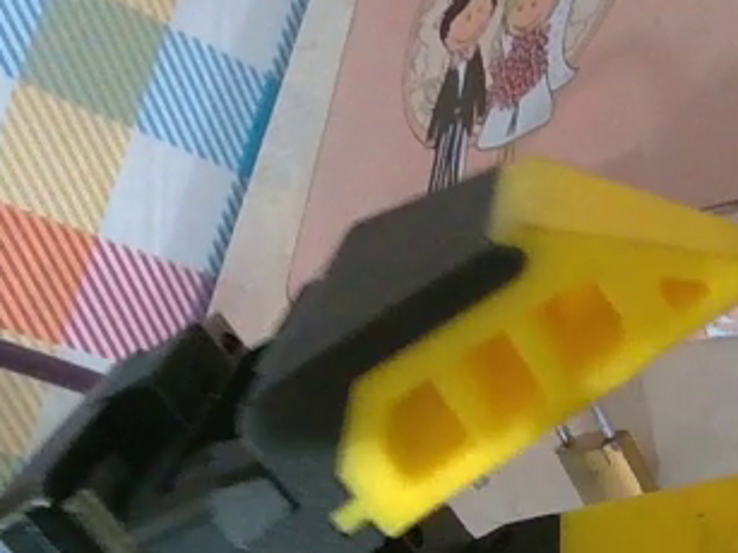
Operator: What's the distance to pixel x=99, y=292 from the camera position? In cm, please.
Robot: 74.9
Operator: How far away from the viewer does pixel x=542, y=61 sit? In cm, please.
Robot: 28.6
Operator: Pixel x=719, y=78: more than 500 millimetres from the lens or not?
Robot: No.
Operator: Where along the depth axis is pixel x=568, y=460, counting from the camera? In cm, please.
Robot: 30.9
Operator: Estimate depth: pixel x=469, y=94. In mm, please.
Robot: 315
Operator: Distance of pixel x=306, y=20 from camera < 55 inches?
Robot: Yes.
